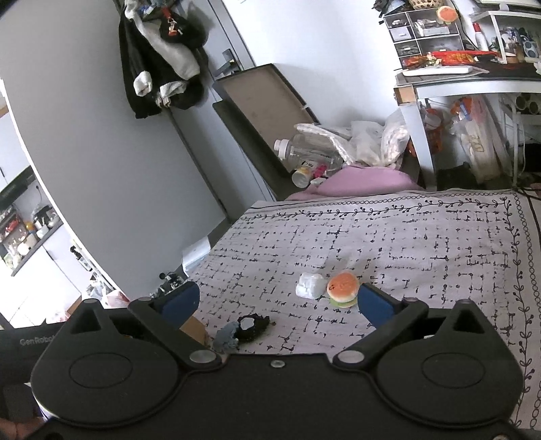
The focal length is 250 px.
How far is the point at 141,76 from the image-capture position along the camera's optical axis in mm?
933

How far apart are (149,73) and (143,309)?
4.182ft

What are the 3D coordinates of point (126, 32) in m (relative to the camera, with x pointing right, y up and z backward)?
(-0.789, 0.995, -0.854)

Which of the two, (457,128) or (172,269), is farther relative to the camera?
(172,269)

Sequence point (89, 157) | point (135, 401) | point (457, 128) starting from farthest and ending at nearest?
point (89, 157)
point (457, 128)
point (135, 401)

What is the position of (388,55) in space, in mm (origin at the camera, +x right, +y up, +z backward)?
(391, 592, -687)

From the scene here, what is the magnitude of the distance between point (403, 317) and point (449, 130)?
840mm

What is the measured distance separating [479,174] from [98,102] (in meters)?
1.81

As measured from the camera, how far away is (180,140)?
5.044 ft

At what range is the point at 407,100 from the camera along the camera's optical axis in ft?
1.34

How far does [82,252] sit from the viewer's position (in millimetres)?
1263

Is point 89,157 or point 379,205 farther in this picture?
point 89,157

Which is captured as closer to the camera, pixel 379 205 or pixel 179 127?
pixel 379 205

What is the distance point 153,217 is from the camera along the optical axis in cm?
141.2

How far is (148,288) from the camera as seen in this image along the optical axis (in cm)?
137.1

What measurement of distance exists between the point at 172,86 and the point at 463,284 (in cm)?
131.9

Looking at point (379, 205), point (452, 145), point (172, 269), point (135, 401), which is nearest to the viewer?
point (135, 401)

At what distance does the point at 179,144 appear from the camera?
1533 millimetres

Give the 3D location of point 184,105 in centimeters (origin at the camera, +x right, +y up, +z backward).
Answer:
(-50.9, 63.9, -120.7)

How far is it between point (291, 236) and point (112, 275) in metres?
1.19

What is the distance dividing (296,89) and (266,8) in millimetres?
399

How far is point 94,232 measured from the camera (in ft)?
3.66

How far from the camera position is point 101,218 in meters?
1.15
